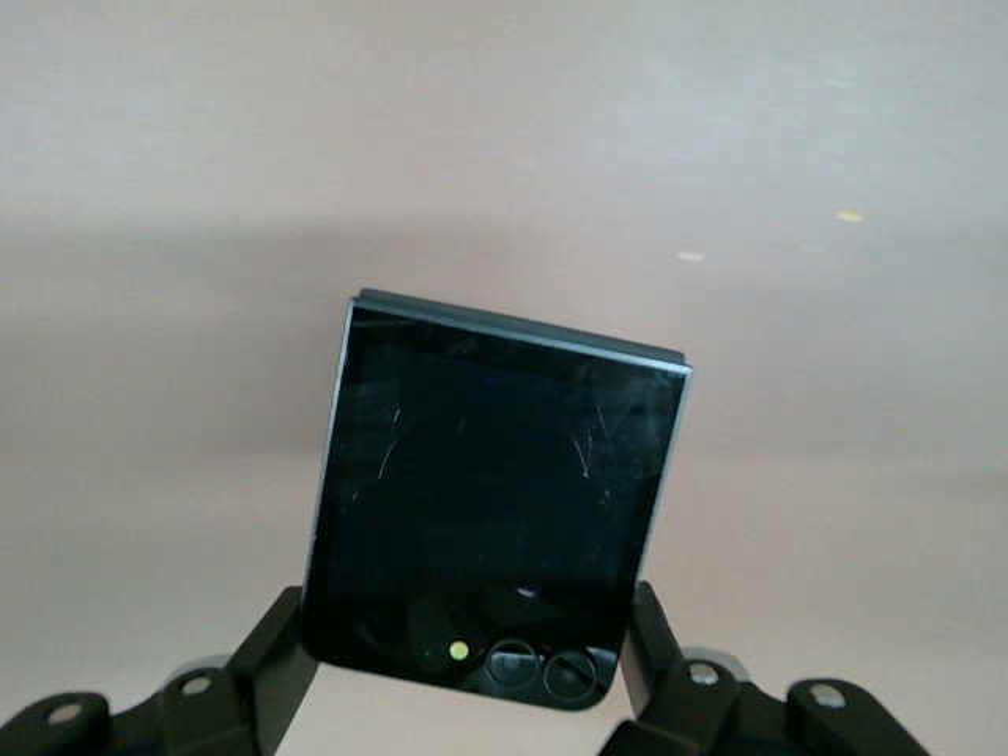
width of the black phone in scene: 71 mm
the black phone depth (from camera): 128 mm
